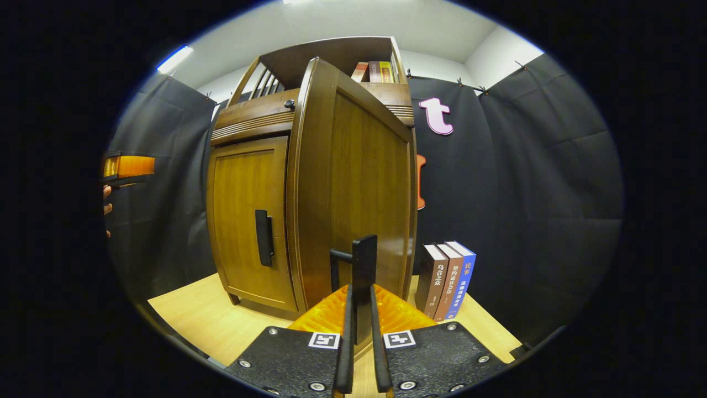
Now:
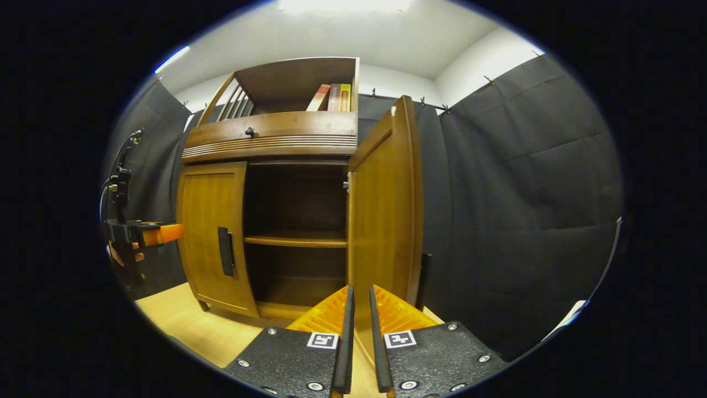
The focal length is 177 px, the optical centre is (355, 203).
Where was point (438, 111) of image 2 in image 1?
[477, 93]
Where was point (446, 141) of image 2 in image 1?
[488, 123]
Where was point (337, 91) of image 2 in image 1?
[376, 68]
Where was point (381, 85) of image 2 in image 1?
[413, 67]
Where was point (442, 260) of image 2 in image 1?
[487, 249]
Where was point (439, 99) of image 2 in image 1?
[473, 81]
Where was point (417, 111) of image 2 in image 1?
[455, 91]
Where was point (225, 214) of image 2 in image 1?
[264, 195]
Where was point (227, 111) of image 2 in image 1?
[257, 95]
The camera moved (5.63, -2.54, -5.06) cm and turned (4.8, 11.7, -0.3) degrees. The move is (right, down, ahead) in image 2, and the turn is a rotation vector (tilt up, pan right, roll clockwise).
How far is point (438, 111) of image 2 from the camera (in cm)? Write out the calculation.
Same point in image 1: (477, 93)
Lens distortion: too large to triangulate
Depth by eye ≈ 112.4 cm
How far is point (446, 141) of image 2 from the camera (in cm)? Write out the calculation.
Same point in image 1: (488, 123)
Lens distortion: too large to triangulate
Depth by eye ≈ 106.9 cm
